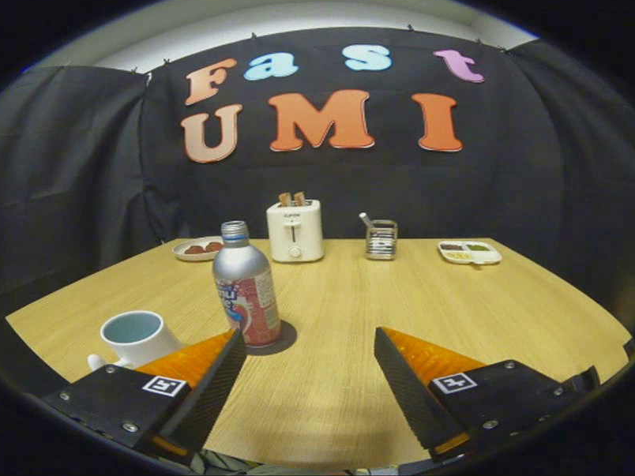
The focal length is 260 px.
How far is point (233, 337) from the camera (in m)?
0.131
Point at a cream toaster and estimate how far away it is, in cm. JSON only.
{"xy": [294, 230], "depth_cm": 60.8}
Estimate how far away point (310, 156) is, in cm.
87.2
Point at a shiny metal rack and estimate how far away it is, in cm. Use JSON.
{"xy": [381, 239], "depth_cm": 63.1}
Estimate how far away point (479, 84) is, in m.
0.617
